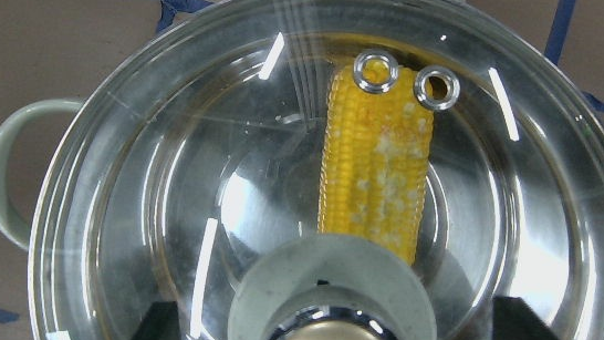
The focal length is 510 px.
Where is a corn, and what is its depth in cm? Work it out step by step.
Position in the image: (378, 134)
Endpoints: (323, 157), (427, 167)
Apparent size = √((427 − 323)² + (167 − 157)²) = 104 px
Real size ≈ 4.9 cm
Distance from the camera = focal length × real size ÷ apparent size = 510 × 4.9 ÷ 104 = 24.0 cm
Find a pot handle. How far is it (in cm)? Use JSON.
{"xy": [10, 223], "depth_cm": 21.9}
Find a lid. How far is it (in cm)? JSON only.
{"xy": [185, 173], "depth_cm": 28.4}
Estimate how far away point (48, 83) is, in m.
0.34
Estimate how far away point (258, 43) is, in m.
0.21
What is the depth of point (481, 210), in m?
0.28
